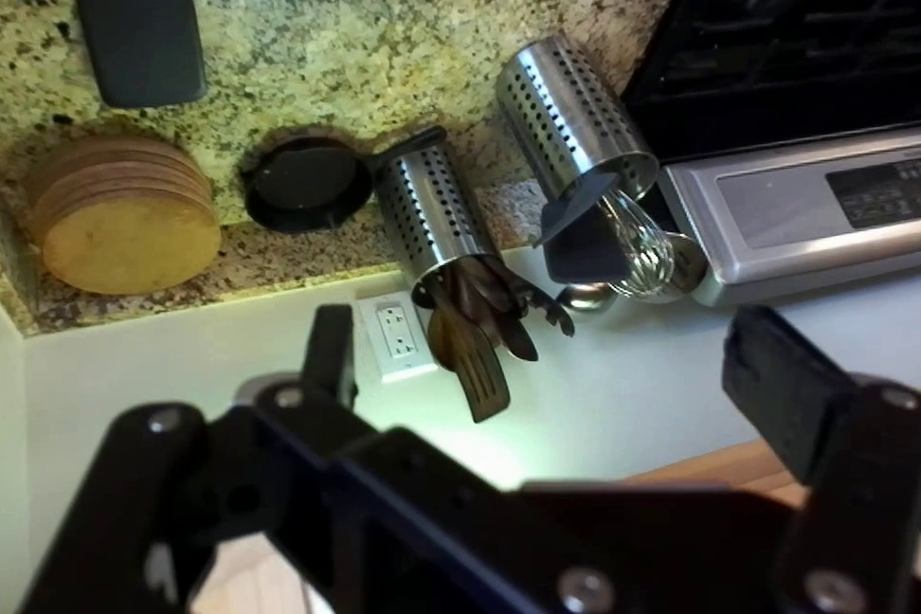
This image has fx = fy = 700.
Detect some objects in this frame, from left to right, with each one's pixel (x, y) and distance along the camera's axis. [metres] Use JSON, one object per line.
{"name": "round wooden coaster", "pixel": [75, 155], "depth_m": 0.685}
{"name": "round wooden coaster", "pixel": [129, 242], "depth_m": 0.727}
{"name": "small black pan", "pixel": [313, 184], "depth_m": 0.846}
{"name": "white electrical outlet", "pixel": [393, 328], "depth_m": 0.867}
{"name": "metal utensil holder", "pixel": [431, 223], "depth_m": 0.812}
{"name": "wooden slotted spatula", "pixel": [457, 344], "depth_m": 0.819}
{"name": "metal utensil holder", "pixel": [568, 123], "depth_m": 0.752}
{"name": "black spatula", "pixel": [586, 251], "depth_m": 0.688}
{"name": "metal whisk", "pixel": [648, 252], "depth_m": 0.762}

